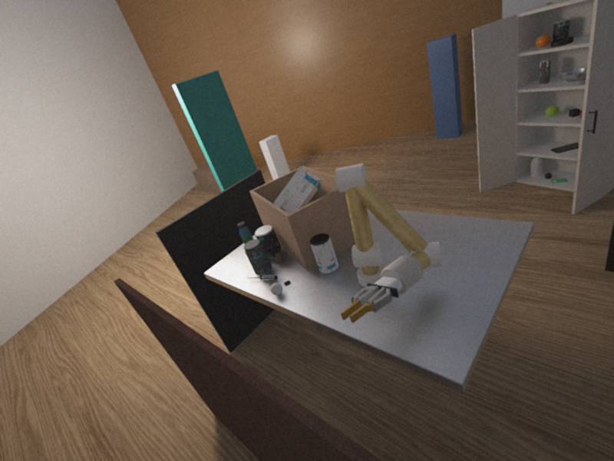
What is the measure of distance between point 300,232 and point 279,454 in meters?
0.60

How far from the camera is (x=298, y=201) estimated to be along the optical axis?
109.5cm

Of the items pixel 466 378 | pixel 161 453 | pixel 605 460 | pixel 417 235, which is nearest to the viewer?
pixel 466 378

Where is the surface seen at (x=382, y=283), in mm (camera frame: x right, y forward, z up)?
(176, 751, -122)

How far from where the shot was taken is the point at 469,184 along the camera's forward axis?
8.322 ft

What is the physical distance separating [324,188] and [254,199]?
0.29 m

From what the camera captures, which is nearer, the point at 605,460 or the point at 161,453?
the point at 605,460

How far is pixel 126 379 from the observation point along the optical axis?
182.1 cm

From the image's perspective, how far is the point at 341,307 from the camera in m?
0.91

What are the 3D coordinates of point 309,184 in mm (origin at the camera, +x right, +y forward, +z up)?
(9, 1095, 155)

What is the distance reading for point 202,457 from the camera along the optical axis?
1311mm

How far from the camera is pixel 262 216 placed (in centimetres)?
132.3

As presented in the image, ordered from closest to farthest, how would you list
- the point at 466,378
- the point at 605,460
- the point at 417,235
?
the point at 466,378
the point at 417,235
the point at 605,460

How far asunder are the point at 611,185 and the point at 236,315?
2342 millimetres

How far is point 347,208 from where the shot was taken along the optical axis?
1100 mm

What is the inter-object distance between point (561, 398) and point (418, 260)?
33.10 inches

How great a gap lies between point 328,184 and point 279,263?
1.146 feet

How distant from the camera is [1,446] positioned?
1682 millimetres

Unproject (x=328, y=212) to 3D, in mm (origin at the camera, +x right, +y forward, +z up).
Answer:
(70, 1069, 60)

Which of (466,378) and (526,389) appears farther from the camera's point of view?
(526,389)

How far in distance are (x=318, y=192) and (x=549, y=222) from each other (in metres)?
1.47

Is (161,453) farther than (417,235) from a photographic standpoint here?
Yes

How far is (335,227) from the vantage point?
110.3 cm
